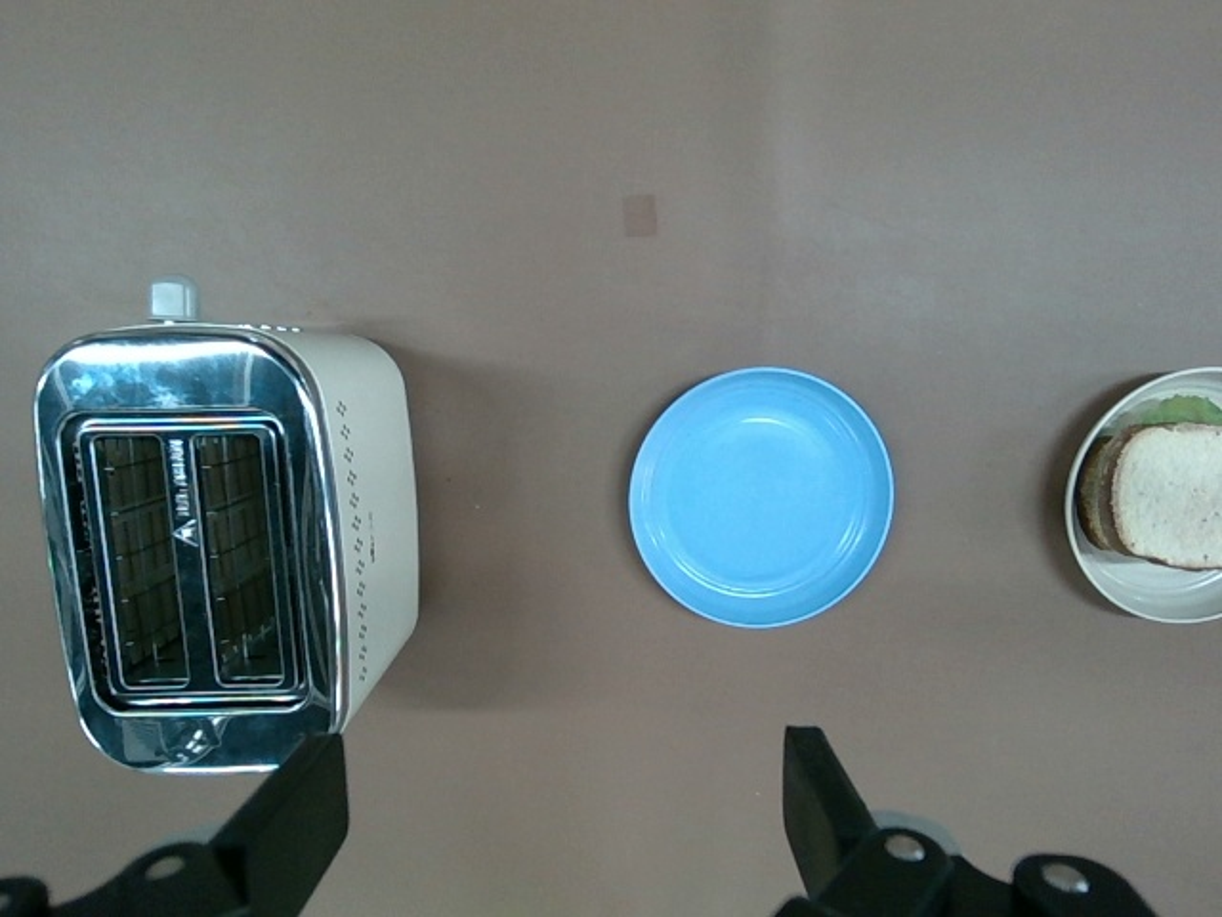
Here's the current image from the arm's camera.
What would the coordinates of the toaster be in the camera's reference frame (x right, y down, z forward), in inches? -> (-8.4, 0.3, 15.9)
